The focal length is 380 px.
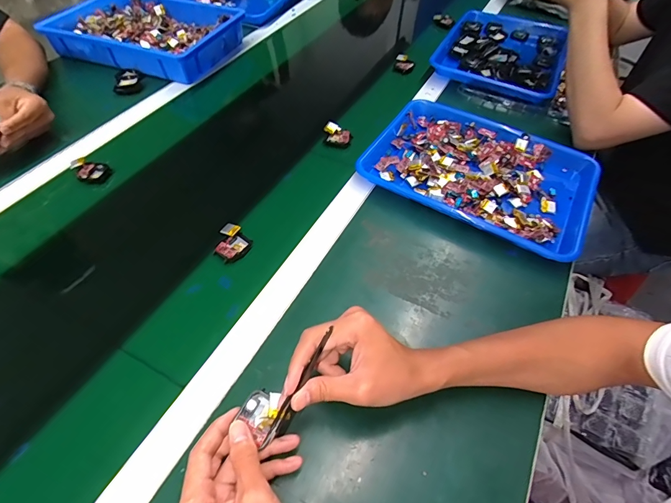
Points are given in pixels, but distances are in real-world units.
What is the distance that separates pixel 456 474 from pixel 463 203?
35.4 cm

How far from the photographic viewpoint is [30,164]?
62.7cm

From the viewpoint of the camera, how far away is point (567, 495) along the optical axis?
62.7 centimetres

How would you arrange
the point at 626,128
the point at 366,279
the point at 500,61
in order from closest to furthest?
the point at 366,279, the point at 626,128, the point at 500,61

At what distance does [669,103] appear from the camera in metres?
0.575

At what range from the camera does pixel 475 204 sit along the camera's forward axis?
55.6cm

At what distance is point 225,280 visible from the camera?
0.490 meters

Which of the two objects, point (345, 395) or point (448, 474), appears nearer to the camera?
point (345, 395)

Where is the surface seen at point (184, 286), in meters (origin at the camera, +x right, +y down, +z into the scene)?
(-0.187, 0.043, 0.471)

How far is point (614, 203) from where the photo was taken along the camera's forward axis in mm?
762

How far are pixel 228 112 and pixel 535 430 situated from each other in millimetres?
1258

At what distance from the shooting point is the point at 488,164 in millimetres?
609

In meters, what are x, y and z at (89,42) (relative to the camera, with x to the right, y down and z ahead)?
(-0.491, -0.417, 0.762)

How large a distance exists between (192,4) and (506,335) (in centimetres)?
99.5

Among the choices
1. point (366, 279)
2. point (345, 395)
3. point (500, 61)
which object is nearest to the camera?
point (345, 395)

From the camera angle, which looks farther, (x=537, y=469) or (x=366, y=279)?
(x=537, y=469)

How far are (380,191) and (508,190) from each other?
0.629ft

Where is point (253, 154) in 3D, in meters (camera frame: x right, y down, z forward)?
(-0.293, -0.344, 1.360)

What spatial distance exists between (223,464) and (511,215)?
47.0 centimetres

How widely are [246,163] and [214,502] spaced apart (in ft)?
3.911

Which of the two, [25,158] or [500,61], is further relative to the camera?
[500,61]

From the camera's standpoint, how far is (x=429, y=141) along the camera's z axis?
0.632m

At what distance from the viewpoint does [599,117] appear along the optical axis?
2.084 feet
